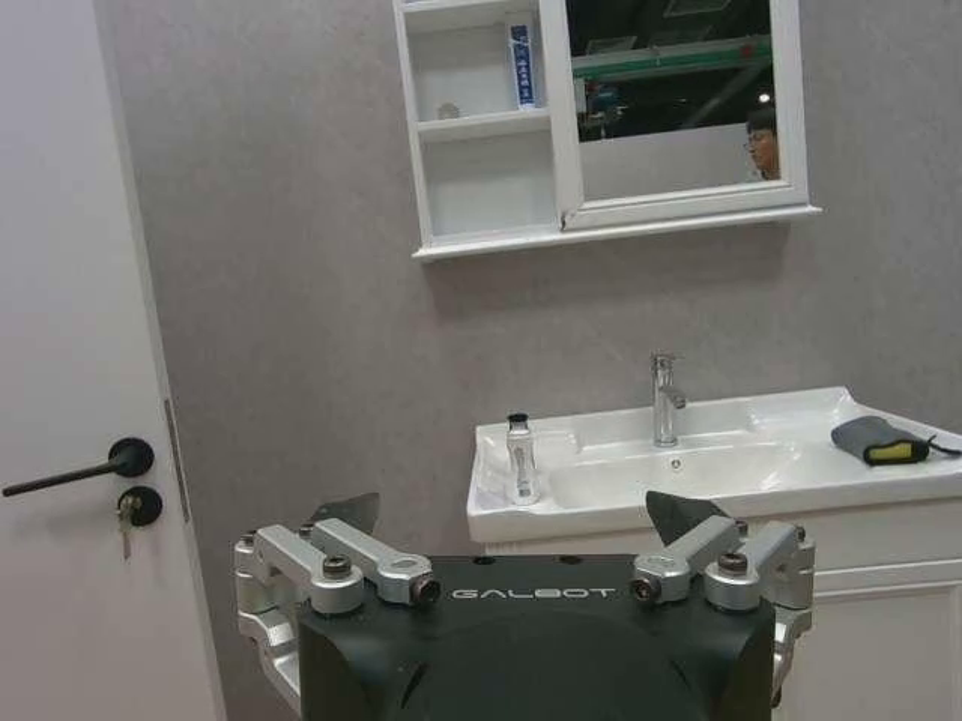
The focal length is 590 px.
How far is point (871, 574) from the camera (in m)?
0.872
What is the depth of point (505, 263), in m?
1.279
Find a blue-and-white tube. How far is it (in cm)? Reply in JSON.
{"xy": [519, 65], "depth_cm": 118.6}
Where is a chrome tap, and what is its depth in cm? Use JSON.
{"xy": [665, 397], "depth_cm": 122.5}
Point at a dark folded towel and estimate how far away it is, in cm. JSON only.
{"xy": [880, 439], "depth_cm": 97.5}
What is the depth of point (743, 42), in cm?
113.2
